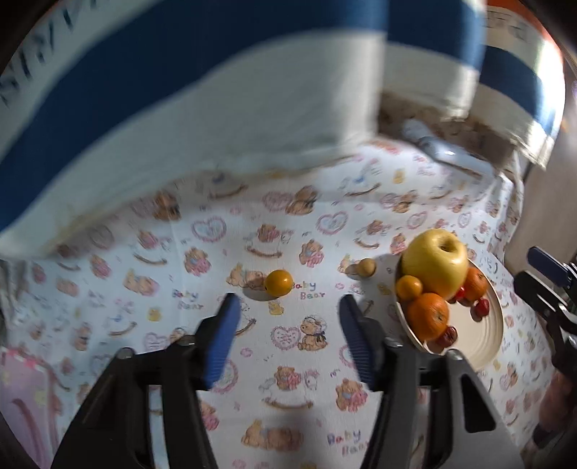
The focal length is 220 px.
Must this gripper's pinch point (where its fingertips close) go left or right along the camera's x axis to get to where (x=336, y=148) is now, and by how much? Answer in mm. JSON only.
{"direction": "right", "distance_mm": 18}

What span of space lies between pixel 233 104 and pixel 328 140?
0.127 ft

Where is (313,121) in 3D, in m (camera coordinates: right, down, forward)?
(0.009, -0.040, 0.066)

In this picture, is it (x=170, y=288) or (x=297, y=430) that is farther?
(x=170, y=288)

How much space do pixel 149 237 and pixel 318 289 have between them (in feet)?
0.635

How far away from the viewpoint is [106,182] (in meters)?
0.098

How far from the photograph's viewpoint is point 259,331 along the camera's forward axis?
0.201m

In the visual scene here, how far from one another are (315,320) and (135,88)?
238 mm

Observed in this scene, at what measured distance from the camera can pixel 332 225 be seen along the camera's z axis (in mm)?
246

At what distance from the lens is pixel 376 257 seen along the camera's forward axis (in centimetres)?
27.8

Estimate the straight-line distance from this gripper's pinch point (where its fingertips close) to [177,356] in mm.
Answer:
77

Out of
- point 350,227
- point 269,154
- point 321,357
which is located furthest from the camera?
point 350,227

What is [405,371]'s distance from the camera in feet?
0.186

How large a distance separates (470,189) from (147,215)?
1.396ft

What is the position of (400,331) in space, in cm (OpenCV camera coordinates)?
(12.4, 10.0, 20.6)

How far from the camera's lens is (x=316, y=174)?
19.2cm

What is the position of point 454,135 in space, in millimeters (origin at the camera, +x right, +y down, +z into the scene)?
(323, -202, 299)

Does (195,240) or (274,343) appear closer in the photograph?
(274,343)

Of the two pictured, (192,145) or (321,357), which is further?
(321,357)

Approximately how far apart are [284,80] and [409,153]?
7.83 inches

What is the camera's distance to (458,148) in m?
0.205

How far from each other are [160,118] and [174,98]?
13 millimetres

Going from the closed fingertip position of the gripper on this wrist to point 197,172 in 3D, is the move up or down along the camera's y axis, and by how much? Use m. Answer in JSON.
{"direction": "up", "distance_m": 0.069}

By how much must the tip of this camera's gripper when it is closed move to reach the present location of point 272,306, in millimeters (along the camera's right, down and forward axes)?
(-16, 34, 92)

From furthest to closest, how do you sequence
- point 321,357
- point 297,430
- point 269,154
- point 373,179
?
1. point 373,179
2. point 321,357
3. point 297,430
4. point 269,154

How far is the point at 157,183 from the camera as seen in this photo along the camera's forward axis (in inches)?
4.22

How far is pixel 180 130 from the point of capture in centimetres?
8.9
